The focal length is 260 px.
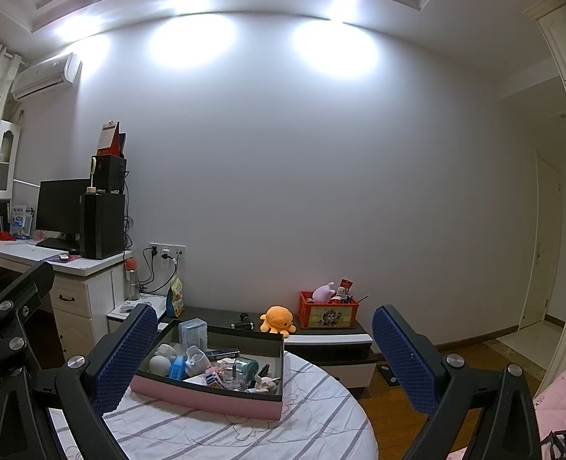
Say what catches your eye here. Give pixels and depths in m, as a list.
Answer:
- table (268, 449): 0.279 m

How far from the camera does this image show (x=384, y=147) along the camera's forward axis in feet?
5.273

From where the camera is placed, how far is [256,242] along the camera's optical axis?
1.561 metres

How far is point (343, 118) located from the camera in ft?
5.140

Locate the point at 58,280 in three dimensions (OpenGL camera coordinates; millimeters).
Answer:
(-1123, -256, -912)

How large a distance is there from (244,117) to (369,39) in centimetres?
123.9

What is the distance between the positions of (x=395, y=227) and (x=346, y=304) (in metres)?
0.643

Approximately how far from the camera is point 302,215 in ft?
5.181

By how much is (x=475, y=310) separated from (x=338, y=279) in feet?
4.908

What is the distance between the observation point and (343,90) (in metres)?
1.554

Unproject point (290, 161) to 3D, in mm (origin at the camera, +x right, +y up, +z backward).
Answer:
(51, 423, -1550)

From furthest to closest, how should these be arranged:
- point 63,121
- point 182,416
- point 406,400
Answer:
point 63,121
point 406,400
point 182,416

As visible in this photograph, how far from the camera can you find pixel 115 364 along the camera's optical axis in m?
0.067

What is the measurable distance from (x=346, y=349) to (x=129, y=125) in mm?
1958

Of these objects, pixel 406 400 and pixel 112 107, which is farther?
pixel 112 107

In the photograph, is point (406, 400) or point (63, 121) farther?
point (63, 121)

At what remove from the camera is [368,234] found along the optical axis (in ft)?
5.356

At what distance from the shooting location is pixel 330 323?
141.4 centimetres
